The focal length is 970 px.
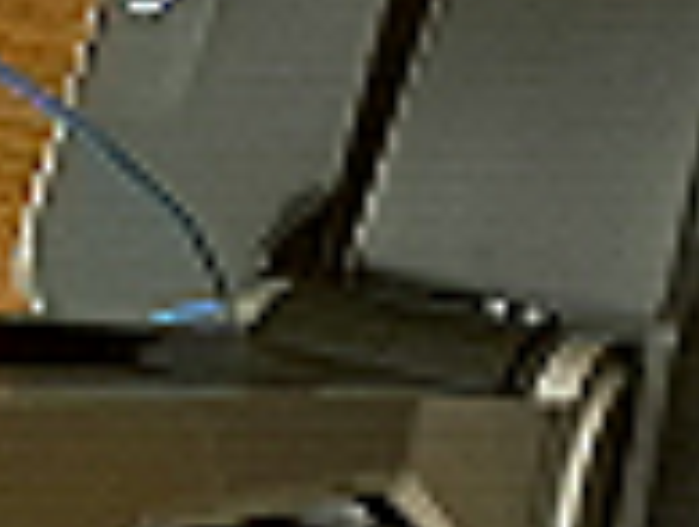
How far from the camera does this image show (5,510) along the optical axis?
17.1 cm

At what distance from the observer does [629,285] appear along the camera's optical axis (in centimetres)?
46.6

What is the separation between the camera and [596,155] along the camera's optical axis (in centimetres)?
49.7

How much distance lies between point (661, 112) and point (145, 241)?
1.013 ft

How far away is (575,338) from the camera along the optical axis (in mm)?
377

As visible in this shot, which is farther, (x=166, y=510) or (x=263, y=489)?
(x=263, y=489)

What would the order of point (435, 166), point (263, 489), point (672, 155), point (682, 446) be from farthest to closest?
1. point (435, 166)
2. point (672, 155)
3. point (682, 446)
4. point (263, 489)

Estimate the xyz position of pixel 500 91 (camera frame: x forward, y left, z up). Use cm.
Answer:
(53.7, -8.4, 9.6)

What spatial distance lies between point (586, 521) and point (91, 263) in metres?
0.372

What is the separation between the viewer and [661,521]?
15.80 inches

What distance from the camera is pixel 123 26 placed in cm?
64.5

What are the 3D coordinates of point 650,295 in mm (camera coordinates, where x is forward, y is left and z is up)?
(460, -144, -15)

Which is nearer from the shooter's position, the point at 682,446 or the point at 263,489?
the point at 263,489

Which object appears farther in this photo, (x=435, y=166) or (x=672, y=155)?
(x=435, y=166)

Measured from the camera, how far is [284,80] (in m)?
0.569

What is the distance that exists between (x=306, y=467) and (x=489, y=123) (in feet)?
1.064

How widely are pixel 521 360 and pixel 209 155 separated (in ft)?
0.917

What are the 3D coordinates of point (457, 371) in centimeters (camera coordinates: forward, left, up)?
(37.2, -4.2, -4.1)

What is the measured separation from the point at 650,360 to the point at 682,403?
0.130 ft

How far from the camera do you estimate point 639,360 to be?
1.265 ft

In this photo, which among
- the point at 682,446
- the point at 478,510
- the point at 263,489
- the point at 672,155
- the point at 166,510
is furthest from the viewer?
the point at 672,155

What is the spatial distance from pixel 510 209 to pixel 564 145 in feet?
0.144

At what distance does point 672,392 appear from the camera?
405mm
